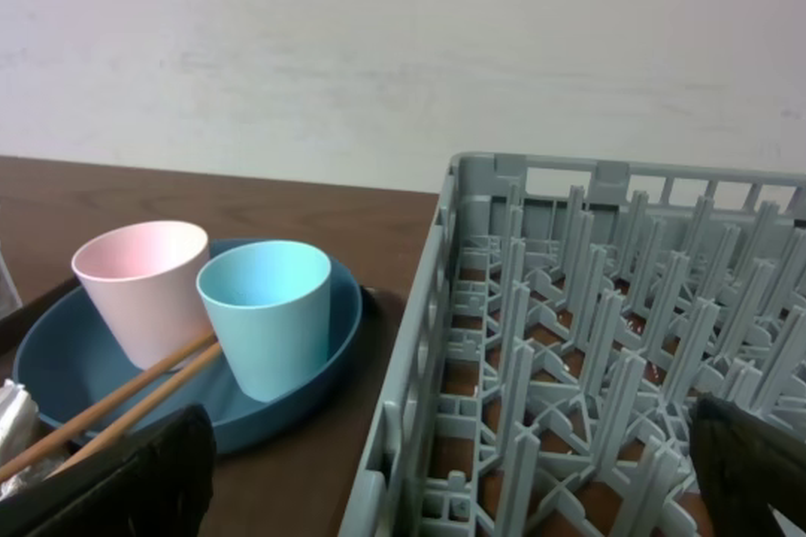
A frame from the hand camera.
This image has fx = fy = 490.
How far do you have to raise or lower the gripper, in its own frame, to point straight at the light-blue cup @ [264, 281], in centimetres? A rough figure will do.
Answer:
Down: 7 cm.
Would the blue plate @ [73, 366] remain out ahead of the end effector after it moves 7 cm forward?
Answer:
Yes.
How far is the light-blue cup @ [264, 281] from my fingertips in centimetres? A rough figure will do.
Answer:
25 cm.
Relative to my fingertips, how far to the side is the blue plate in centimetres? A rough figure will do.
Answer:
Left: 24 cm.
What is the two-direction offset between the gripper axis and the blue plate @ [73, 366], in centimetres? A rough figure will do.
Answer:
Left: 24 cm / down: 11 cm.
